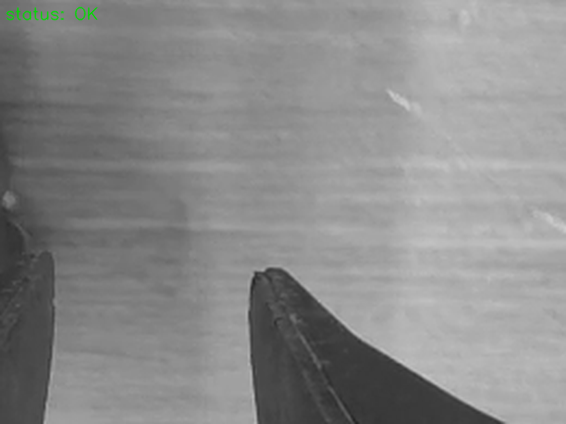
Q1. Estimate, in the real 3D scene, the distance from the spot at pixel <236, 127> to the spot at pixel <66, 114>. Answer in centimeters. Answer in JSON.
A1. {"value_cm": 4.0}

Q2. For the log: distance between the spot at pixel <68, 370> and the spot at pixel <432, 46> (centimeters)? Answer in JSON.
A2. {"value_cm": 11.5}

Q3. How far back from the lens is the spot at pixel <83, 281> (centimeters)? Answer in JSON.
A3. {"value_cm": 19.8}

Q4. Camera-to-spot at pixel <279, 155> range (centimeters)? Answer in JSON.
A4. {"value_cm": 20.2}

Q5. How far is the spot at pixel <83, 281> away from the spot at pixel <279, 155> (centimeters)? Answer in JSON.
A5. {"value_cm": 5.5}

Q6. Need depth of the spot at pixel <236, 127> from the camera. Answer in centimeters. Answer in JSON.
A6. {"value_cm": 20.0}

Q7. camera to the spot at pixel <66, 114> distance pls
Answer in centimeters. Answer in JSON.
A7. {"value_cm": 19.3}

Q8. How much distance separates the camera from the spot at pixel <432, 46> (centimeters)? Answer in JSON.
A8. {"value_cm": 20.5}

